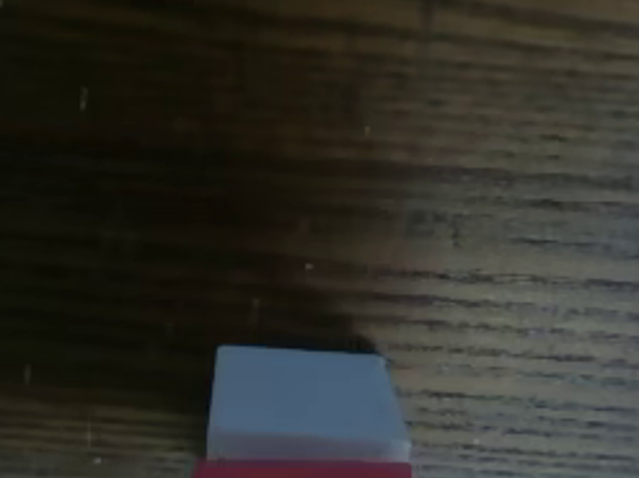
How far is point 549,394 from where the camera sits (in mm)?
135

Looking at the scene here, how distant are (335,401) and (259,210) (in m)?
0.03

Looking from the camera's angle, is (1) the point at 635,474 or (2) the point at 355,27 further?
(1) the point at 635,474

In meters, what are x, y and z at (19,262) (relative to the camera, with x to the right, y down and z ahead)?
(-0.045, 0.003, 0.123)

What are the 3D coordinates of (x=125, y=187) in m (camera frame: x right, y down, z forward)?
(-0.028, -0.008, 0.121)

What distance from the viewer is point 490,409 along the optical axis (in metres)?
0.14

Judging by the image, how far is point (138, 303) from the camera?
0.13 metres

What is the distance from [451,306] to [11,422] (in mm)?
71

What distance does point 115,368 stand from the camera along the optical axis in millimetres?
129

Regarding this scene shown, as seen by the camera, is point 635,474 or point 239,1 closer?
point 239,1

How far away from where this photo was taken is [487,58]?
0.392ft

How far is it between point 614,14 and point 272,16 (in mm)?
48

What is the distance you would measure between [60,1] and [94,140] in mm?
19

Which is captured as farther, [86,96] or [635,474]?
[635,474]

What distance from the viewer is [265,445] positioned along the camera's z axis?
0.350 feet

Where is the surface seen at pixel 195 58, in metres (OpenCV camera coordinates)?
(-0.017, -0.025, 0.117)

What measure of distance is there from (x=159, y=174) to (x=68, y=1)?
0.03 meters

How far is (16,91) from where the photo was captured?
11.6cm

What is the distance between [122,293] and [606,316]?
7.5 centimetres

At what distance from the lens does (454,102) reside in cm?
12.1

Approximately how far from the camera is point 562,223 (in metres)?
0.13
